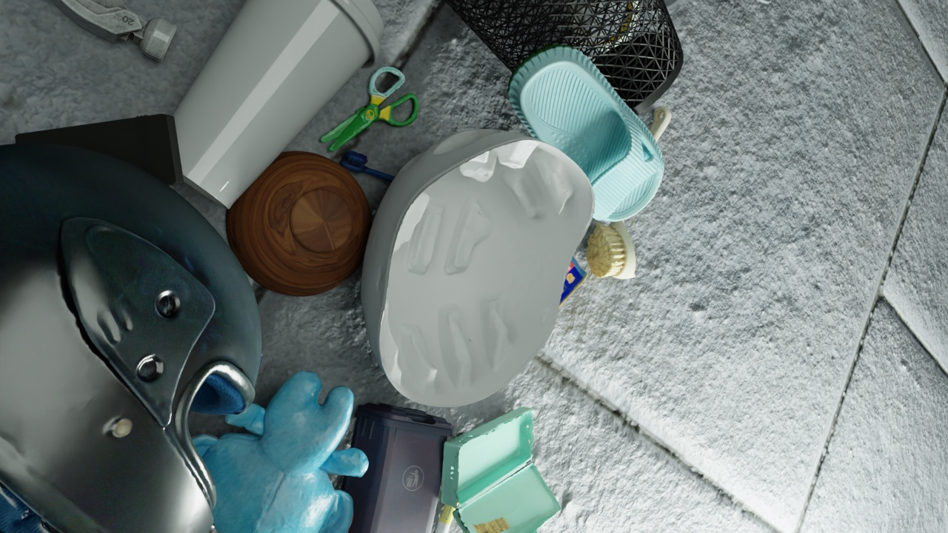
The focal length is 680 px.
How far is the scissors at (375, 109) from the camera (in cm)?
72.3
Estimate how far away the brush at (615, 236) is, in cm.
91.5
